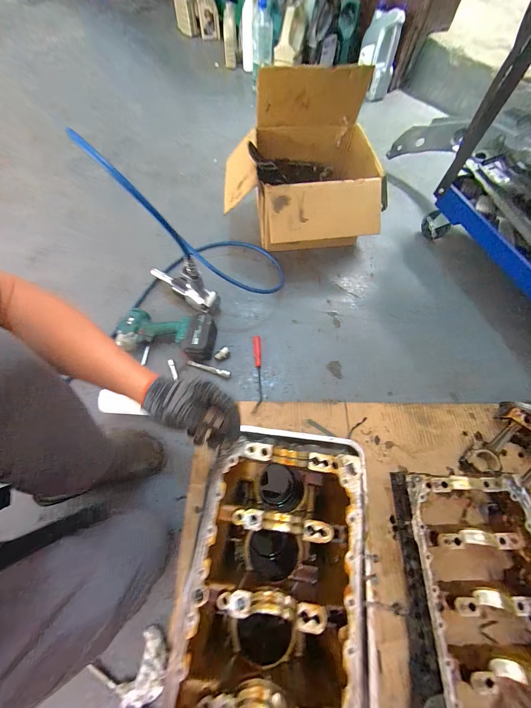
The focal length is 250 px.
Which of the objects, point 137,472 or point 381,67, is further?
point 381,67

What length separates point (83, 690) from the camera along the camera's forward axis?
0.440 m

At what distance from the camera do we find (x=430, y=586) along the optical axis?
1.426 feet

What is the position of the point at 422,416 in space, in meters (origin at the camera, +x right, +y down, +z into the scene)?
(0.411, 0.163, 0.648)

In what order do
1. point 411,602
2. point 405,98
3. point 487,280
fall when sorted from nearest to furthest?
1. point 411,602
2. point 487,280
3. point 405,98

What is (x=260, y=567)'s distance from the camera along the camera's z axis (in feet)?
1.621

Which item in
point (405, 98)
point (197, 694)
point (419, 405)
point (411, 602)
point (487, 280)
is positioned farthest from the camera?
point (405, 98)

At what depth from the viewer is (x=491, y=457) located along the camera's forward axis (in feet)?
1.932

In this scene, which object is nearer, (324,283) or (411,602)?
(411,602)

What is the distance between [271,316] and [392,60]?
1.643 metres

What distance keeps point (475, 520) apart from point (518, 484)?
0.419 ft

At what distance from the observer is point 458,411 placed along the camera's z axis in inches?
25.87

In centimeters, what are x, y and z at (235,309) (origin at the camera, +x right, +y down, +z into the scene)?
(-9.6, -14.3, 78.9)

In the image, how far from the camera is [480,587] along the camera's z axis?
1.531 feet

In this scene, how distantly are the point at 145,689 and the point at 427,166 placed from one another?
5.736ft

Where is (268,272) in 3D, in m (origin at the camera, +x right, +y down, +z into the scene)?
(0.009, -0.283, 0.854)

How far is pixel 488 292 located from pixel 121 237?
1.396m

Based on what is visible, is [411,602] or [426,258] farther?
[426,258]

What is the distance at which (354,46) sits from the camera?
4.452ft

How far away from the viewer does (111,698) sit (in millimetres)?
436

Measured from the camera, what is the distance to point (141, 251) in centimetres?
111.4

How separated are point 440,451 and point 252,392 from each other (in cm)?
49.3

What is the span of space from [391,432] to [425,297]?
504 mm
